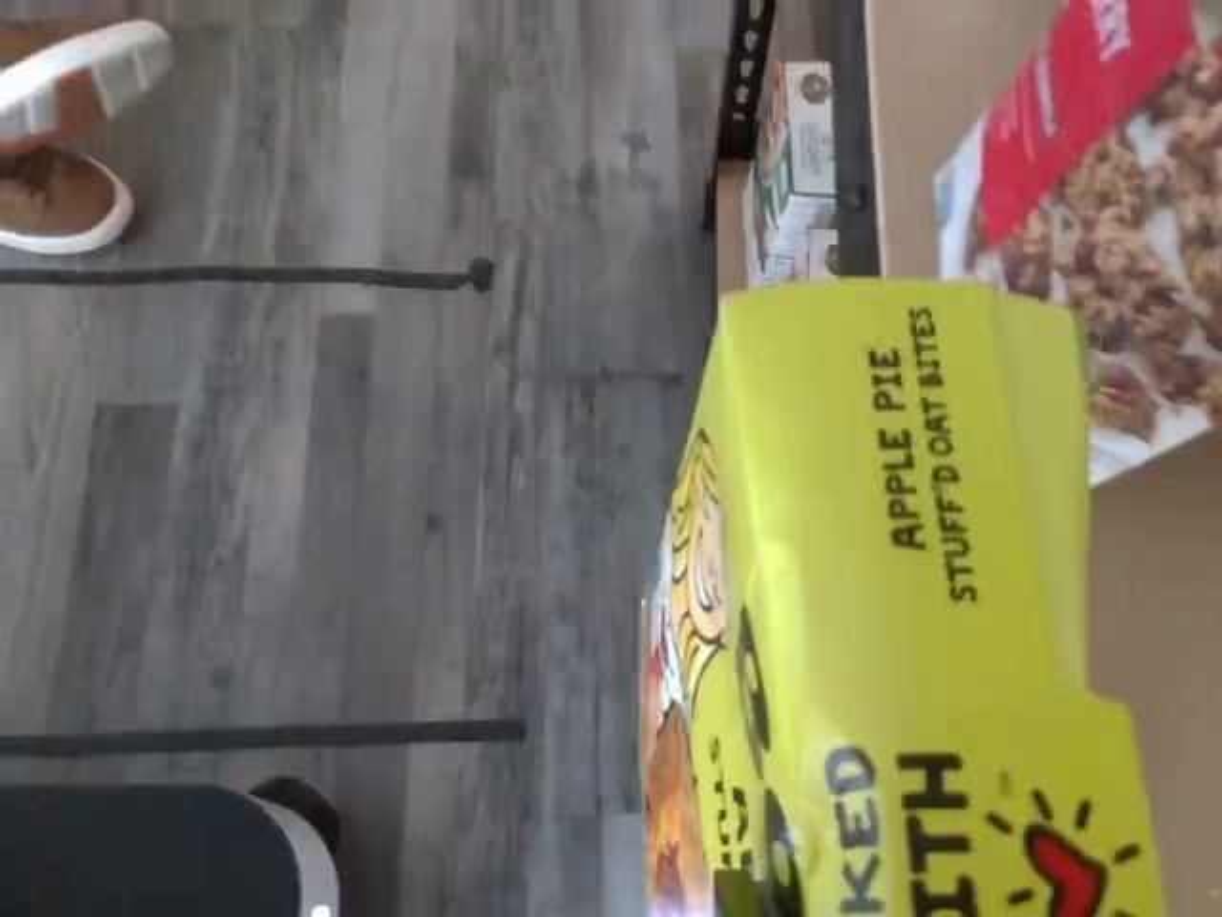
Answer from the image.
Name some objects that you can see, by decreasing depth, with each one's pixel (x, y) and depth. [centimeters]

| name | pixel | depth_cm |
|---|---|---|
| brown shoe | [52, 201] | 118.9 |
| brown shoe | [60, 81] | 108.0 |
| white cardboard box | [789, 193] | 90.3 |

